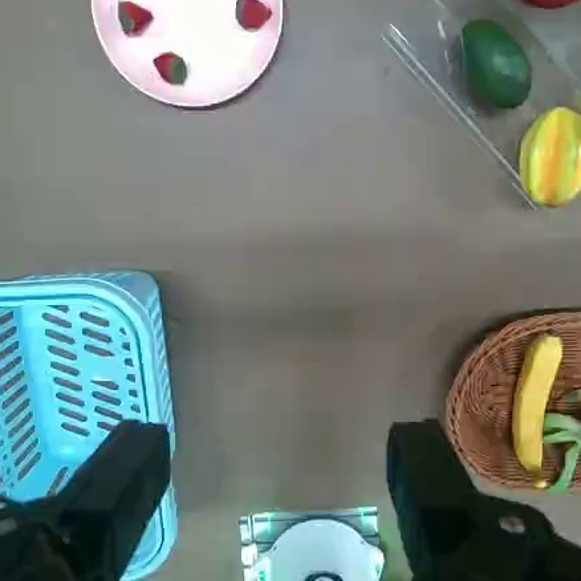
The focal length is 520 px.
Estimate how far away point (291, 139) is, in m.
0.597
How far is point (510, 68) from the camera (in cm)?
50.8
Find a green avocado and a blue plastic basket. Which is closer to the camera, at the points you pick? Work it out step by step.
Green avocado: pixel (498, 69), depth ≈ 50.9 cm
Blue plastic basket: pixel (13, 374), depth ≈ 60.6 cm
Depths: 50.9 < 60.6
Closer to the camera: green avocado
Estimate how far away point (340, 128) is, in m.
0.597
